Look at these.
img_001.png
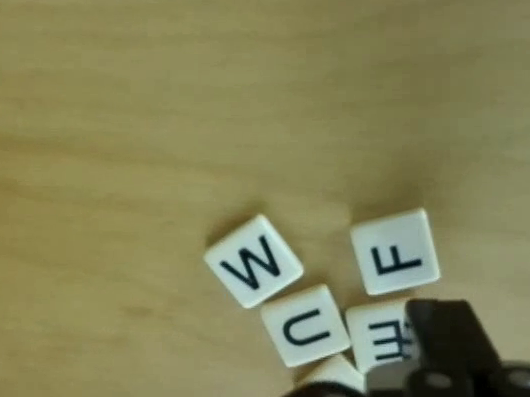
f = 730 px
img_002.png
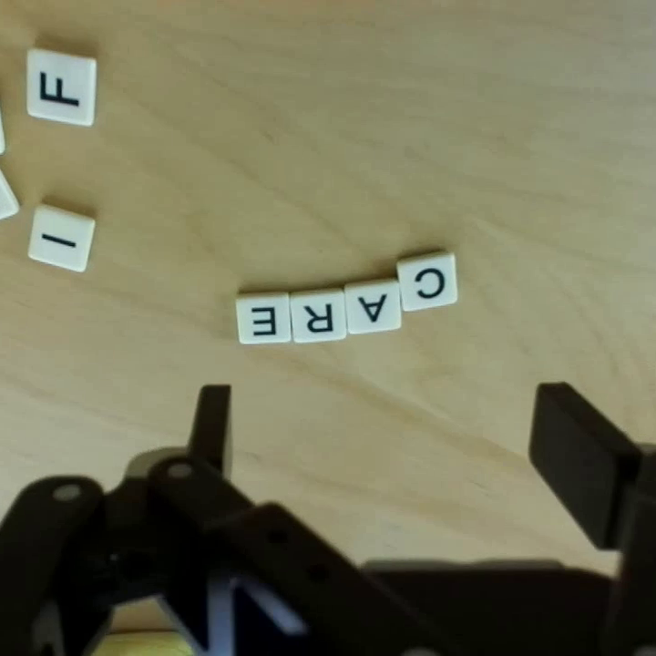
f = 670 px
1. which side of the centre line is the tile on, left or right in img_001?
Right
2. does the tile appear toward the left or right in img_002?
Left
